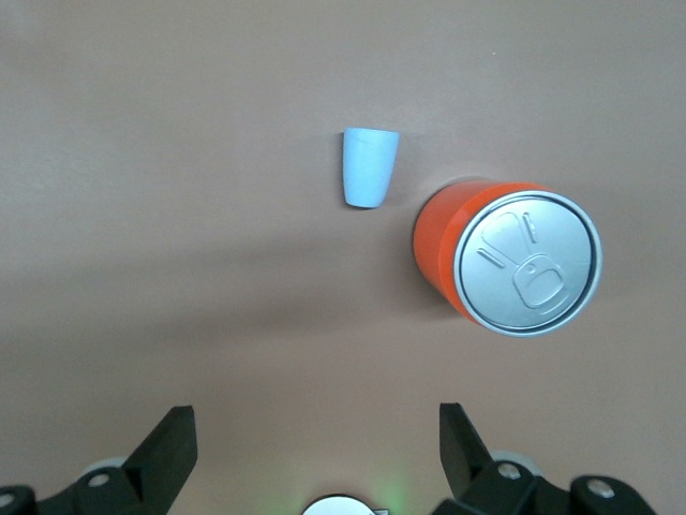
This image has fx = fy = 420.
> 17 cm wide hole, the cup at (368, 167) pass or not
yes
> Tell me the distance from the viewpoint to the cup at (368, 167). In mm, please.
574 mm
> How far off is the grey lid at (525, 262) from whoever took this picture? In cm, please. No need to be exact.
45 cm
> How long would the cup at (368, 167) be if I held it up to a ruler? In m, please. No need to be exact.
0.11 m
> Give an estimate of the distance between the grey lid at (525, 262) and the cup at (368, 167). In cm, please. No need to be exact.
24 cm
